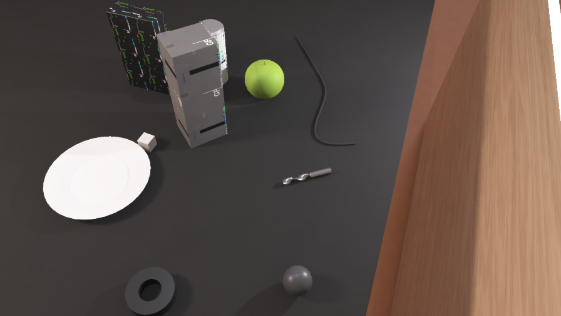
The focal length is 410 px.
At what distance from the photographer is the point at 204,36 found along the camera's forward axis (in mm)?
637

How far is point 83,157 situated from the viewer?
73.4 cm

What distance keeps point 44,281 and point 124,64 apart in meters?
0.432

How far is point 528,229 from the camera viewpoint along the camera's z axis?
59.5cm

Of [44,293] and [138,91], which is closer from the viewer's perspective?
[44,293]

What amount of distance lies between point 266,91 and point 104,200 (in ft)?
1.171

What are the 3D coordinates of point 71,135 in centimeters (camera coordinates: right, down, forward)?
(-39.5, -4.2, 77.6)

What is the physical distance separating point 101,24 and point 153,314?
742 mm

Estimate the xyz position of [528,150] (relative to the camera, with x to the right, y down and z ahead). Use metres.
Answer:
(0.410, -0.012, 0.680)

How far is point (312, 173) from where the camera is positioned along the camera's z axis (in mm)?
727

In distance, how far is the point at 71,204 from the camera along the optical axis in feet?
2.206

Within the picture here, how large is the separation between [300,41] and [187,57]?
0.425m

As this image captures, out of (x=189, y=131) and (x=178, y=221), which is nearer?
(x=178, y=221)

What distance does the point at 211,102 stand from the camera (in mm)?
711

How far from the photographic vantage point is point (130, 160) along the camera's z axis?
734mm

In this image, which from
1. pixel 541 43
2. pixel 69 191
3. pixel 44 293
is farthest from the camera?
pixel 541 43

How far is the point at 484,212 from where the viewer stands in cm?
80.2

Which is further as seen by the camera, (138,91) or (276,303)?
(138,91)

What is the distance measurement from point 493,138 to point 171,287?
722 mm

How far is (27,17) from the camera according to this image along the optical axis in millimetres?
1005

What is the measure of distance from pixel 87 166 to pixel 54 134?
11.5 centimetres

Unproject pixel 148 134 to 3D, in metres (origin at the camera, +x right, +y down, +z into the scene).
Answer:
(-0.244, -0.043, 0.755)

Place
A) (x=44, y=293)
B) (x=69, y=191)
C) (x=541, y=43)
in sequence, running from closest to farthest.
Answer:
(x=44, y=293), (x=69, y=191), (x=541, y=43)
